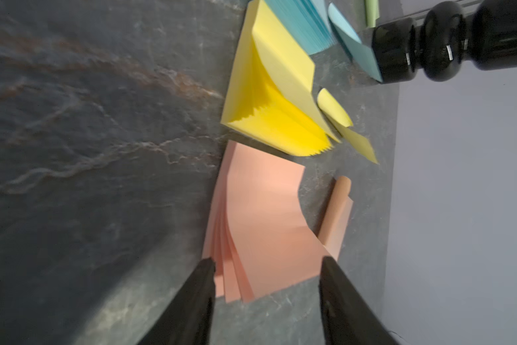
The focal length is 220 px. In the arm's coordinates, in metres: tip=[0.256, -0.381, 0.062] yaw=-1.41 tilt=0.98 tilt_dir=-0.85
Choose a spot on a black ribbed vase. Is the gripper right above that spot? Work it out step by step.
Black ribbed vase: pixel (499, 38)
Where the gripper would land: (239, 259)
Gap right in the image ~ 0.318 m
Gap up in the image ~ 0.164 m
Image right, in the arm's axes = (cos(yaw), sin(yaw)) = (cos(-1.41), sin(-1.41)) = (0.160, -0.987)
Image up, in the arm's axes = (-sin(yaw), cos(yaw)) = (0.987, 0.160)
Move = gap right * image right + gap up * image up = 0.318 * (0.160, -0.987) + 0.164 * (0.987, 0.160) = (0.213, -0.288) m
Goal = tip + move = (0.256, -0.381) + (0.213, -0.288) = (0.469, -0.669) m
Length of the move = sqrt(0.213**2 + (-0.288)**2) = 0.358 m
Lined up (within 0.02 m)? 0.358 >= 0.02, so no
